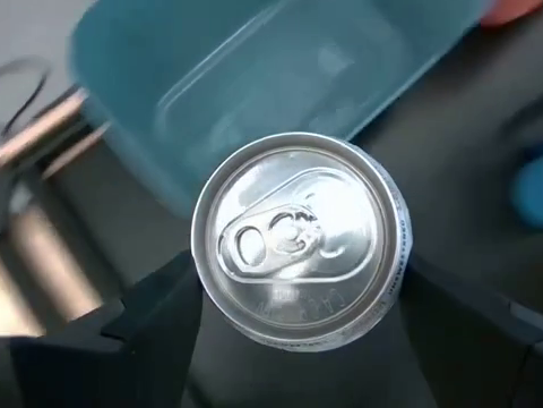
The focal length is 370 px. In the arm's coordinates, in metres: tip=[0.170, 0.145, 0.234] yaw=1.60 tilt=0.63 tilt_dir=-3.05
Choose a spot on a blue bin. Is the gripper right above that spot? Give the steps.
Blue bin: pixel (209, 74)
Spot straight below the gripper: (301, 271)
Offset right in the image ≈ -0.076 m
Offset up in the image ≈ 0.215 m
Image right, in the arm's axes = (cos(yaw), sin(yaw)) = (cos(1.60), sin(1.60)) = (-0.029, 1.000)
Image up, in the arm's axes = (-sin(yaw), cos(yaw)) = (-1.000, -0.029)
Move = offset right · image right + offset up · image up = -0.076 · (-0.029, 1.000) + 0.215 · (-1.000, -0.029) = (-0.213, -0.082) m
New position = tip + move = (0.170, 0.145) + (-0.213, -0.082) = (-0.043, 0.063) m
Distance to move = √((-0.213)² + (-0.082)²) = 0.228 m
Lined up (within 0.02 m)? 0.228 ≥ 0.02, so no
